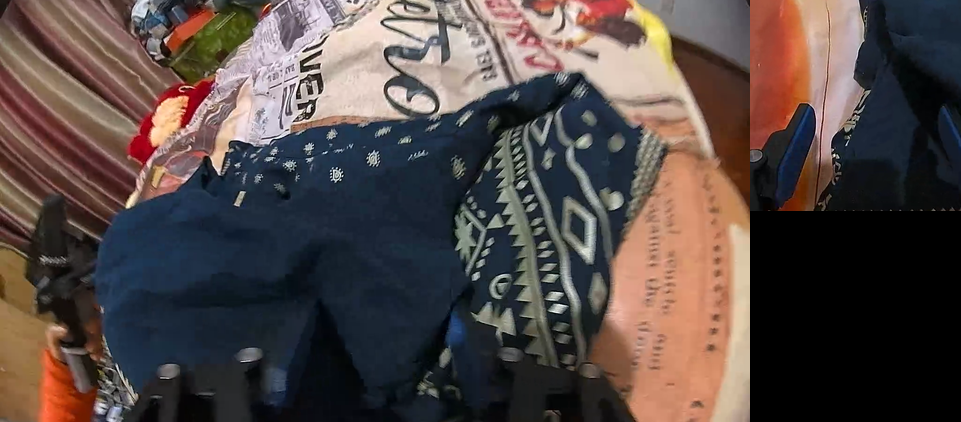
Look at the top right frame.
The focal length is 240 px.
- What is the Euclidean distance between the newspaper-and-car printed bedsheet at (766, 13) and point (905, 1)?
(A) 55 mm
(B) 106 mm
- B
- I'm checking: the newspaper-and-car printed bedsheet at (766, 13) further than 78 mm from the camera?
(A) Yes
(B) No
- A
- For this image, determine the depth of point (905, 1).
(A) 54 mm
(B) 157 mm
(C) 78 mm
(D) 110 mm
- B
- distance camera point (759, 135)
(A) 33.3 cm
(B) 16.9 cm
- B
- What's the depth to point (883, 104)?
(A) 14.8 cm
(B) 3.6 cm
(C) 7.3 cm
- A
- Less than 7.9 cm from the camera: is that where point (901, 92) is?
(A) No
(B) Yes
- A
